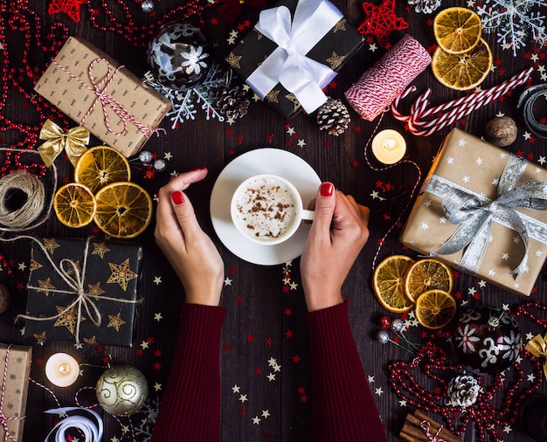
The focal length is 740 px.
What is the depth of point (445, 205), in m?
0.839
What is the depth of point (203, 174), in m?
0.909
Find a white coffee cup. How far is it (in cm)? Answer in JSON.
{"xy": [267, 209], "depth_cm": 87.4}
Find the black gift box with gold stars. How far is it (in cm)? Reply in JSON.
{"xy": [83, 291], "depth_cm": 90.7}
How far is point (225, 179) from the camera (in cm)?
90.9
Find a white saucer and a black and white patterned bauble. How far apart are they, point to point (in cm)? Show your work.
White saucer: pixel (245, 171), depth ≈ 90.9 cm
Black and white patterned bauble: pixel (487, 339), depth ≈ 86.3 cm
Gap across the image ≈ 34.7 cm
Depth gap = 90.9 - 86.3 = 4.6 cm
Straight-line distance = √(gap across the image² + depth gap²) = √(34.7² + 4.6²) = 35.0 cm
